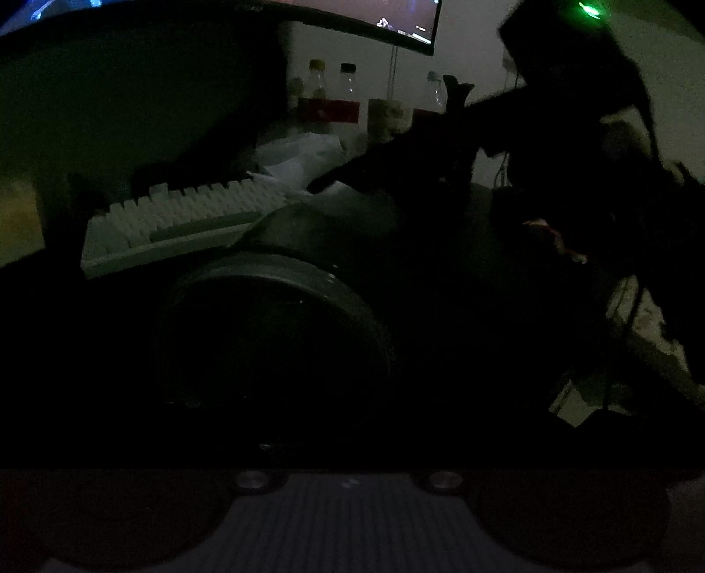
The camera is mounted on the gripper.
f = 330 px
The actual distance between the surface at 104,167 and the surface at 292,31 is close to 40.9 centimeters.
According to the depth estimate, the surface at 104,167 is 38.9 centimeters from the camera.
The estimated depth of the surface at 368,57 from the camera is 55.7 centimeters.
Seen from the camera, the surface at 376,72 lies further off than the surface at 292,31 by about 14.5 centimeters.
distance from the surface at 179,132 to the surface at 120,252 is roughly 32.1 centimeters
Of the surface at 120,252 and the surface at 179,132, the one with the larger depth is the surface at 179,132.
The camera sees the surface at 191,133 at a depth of 45.6 centimeters.
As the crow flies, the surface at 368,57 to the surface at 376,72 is 4.1 centimeters.
